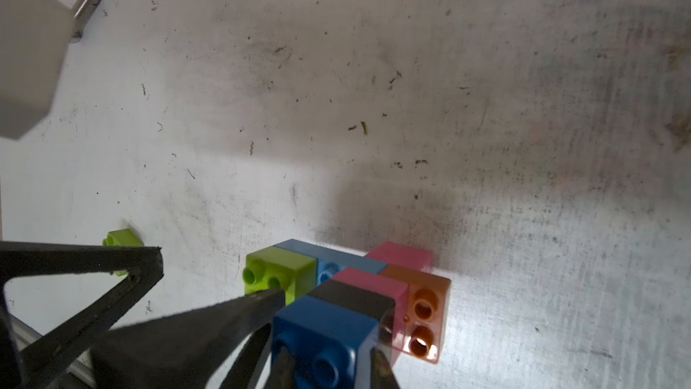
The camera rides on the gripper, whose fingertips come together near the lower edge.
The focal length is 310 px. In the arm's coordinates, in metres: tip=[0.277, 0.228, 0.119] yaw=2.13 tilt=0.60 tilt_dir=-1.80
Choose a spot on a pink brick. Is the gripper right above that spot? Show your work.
Pink brick: pixel (372, 282)
Going straight down, the gripper lands at: (333, 372)
Gap right in the image ~ -0.003 m
Gap up in the image ~ 0.012 m
Image right, in the arm's axes = (cos(yaw), sin(yaw)) = (cos(2.13), sin(2.13)) = (-0.531, 0.848)
Image up, in the arm's axes = (-sin(yaw), cos(yaw)) = (-0.848, -0.531)
Move = gap right * image right + gap up * image up = -0.003 * (-0.531, 0.848) + 0.012 * (-0.848, -0.531) = (-0.009, -0.009) m
New position = tip + move = (0.277, 0.228) + (-0.009, -0.009) = (0.268, 0.219) m
Length of the move = sqrt((-0.009)**2 + (-0.009)**2) = 0.013 m
Lined up (within 0.02 m)? 0.013 < 0.02, so yes
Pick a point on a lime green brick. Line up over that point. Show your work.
Lime green brick: pixel (279, 268)
Going straight down, the gripper lands at: (333, 372)
Gap right in the image ~ -0.055 m
Gap up in the image ~ 0.011 m
Image right, in the arm's axes = (cos(yaw), sin(yaw)) = (cos(2.13), sin(2.13)) = (-0.531, 0.848)
Image up, in the arm's axes = (-sin(yaw), cos(yaw)) = (-0.848, -0.531)
Move = gap right * image right + gap up * image up = -0.055 * (-0.531, 0.848) + 0.011 * (-0.848, -0.531) = (0.020, -0.052) m
New position = tip + move = (0.277, 0.228) + (0.020, -0.052) = (0.297, 0.176) m
Length of the move = sqrt(0.020**2 + (-0.052)**2) = 0.056 m
Lined up before the move (within 0.02 m)? 0.056 >= 0.02, so no
